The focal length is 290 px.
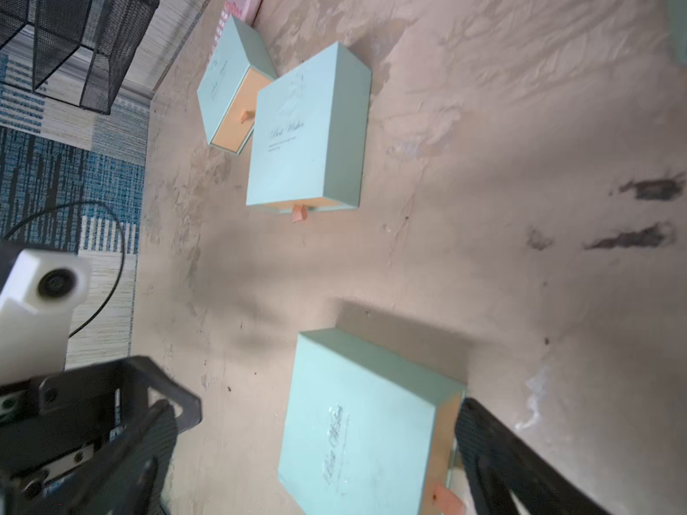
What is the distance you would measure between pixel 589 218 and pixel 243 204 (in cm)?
28.5

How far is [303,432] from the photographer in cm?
17.7

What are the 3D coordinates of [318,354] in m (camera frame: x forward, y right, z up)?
(0.175, -0.016, -0.054)

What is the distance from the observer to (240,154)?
32.7cm

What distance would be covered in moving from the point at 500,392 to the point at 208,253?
0.340 meters

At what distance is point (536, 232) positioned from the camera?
0.141m

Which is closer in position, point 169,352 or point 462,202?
point 462,202

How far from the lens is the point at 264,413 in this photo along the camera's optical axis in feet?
0.845

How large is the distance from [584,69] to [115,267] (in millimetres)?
810

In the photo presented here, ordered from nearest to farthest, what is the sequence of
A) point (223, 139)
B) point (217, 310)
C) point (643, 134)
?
1. point (643, 134)
2. point (223, 139)
3. point (217, 310)

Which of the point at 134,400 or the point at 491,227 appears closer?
the point at 491,227

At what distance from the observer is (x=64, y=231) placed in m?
0.558

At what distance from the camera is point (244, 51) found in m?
0.264

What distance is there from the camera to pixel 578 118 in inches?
5.31

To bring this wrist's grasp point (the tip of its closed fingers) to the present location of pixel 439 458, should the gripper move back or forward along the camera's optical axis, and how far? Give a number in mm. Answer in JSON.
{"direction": "forward", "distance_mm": 42}

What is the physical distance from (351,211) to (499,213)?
0.309 feet

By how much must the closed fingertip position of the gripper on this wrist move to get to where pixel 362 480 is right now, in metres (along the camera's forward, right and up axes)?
(0.050, 0.018, -0.053)

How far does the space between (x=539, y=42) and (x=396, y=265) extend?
0.401 ft

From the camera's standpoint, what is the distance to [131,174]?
66.0 centimetres

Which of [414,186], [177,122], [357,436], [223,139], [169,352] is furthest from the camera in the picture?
[177,122]

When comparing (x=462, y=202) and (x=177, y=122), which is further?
(x=177, y=122)

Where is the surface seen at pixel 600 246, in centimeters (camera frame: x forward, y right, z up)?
(12.7, 10.2, 0.4)

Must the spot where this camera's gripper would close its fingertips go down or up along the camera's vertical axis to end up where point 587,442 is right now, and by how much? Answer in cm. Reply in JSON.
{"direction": "down", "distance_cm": 1.8}

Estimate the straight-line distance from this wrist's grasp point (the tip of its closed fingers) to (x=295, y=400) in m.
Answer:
0.098

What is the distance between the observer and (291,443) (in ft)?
0.599

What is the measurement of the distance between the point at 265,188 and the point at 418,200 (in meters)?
0.116

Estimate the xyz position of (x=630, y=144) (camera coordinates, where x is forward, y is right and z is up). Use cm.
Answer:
(12.4, 11.1, 4.1)
